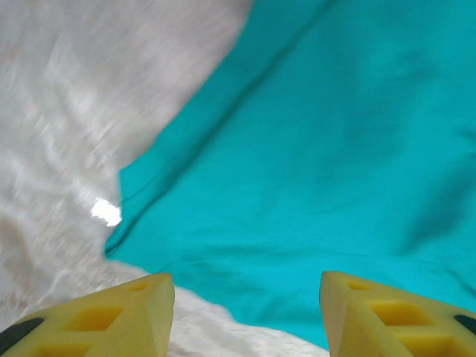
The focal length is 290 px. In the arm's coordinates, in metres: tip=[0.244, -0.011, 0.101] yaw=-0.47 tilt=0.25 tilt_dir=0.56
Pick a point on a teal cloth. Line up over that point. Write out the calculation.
Teal cloth: at (321, 155)
Spot straight below the gripper: (226, 203)
Offset right in the image ≈ 0.060 m
Offset up in the image ≈ 0.028 m
Image right, in the arm's axes = (cos(yaw), sin(yaw)) = (cos(-0.47), sin(-0.47)) = (0.892, -0.453)
Image up, in the arm's axes = (-sin(yaw), cos(yaw)) = (0.453, 0.892)
Move = offset right × image right + offset up × image up = 0.060 × (0.892, -0.453) + 0.028 × (0.453, 0.892) = (0.066, -0.002) m
Goal = tip + move = (0.244, -0.011) + (0.066, -0.002) = (0.310, -0.013) m
Length of the move = √(0.066² + (-0.002)²) = 0.066 m
Lined up before the move (within 0.02 m)? 0.066 ≥ 0.02, so no
